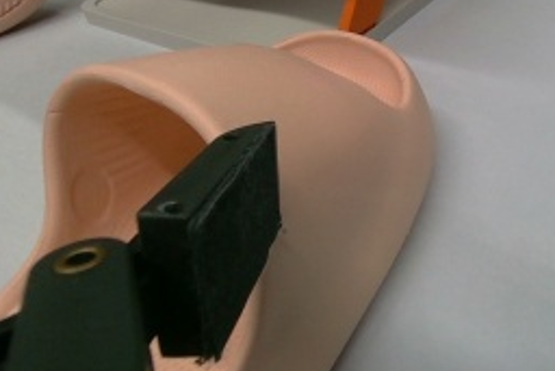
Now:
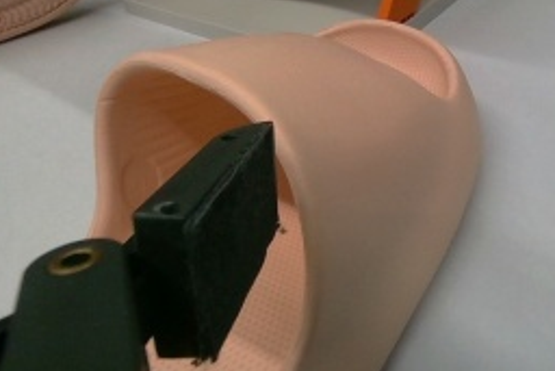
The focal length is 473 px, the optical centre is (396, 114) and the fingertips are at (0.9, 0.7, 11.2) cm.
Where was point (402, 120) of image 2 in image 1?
[351, 129]
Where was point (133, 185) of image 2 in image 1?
[84, 197]
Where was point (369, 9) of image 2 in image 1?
[332, 20]
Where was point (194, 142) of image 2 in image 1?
[148, 153]
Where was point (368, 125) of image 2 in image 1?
[316, 134]
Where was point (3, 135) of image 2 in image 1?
out of view
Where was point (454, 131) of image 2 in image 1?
[406, 138]
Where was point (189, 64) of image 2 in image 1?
[138, 76]
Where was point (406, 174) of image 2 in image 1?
[355, 181]
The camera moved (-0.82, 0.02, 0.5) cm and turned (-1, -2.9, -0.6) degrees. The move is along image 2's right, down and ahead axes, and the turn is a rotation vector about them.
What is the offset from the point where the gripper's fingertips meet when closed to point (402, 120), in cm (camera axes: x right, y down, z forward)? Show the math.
Same point in image 1: (351, 129)
Lens distortion: small
Corrected for the turn = (351, 129) rotated by (1, 2.9, 0.6) degrees = (375, 120)
Parallax in x = 375 - 402 = -27 px
Pixels from centre = 375 - 396 = -21 px
Depth = (focal length * move right - pixels from centre * move ahead) / parallax = (473 * (-0.82) - (-21) * 0.5) / (-27) = (-387.86 - (-10.5)) / (-27) = -377.36 / (-27) = 14.0 cm
Right of the camera = (x - centre x) * depth / focal length = (402 - 396) * 14.0 / 473 = 0.2 cm
Down from the camera = (y - centre y) * depth / focal length = (120 - 114) * 14.0 / 473 = 0.2 cm
From the fingertips = (right, down, depth) - fingertips = (0.2, 0.2, 14.0) - (0.9, 0.7, 11.2) = (-0.7, -0.5, 2.8) cm
If I closed now, would that point be between the fingertips? no
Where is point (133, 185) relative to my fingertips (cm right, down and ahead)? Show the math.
Same point in image 1: (84, 197)
Lens distortion: small
Corrected for the turn = (84, 197) rotated by (1, 2.9, 0.6) degrees = (117, 183)
Parallax in x = 117 - 133 = -16 px
Pixels from centre = 117 - 396 = -279 px
Depth = (focal length * move right - pixels from centre * move ahead) / parallax = (473 * (-0.82) - (-279) * 0.5) / (-16) = (-387.86 - (-139.5)) / (-16) = -248.36 / (-16) = 15.5 cm
Right of the camera = (x - centre x) * depth / focal length = (133 - 396) * 15.5 / 473 = -8.6 cm
Down from the camera = (y - centre y) * depth / focal length = (185 - 114) * 15.5 / 473 = 2.3 cm
From the fingertips = (right, down, depth) - fingertips = (-8.6, 2.3, 15.5) - (0.9, 0.7, 11.2) = (-9.5, 1.6, 4.3) cm
If I closed now, would that point be between the fingertips? no
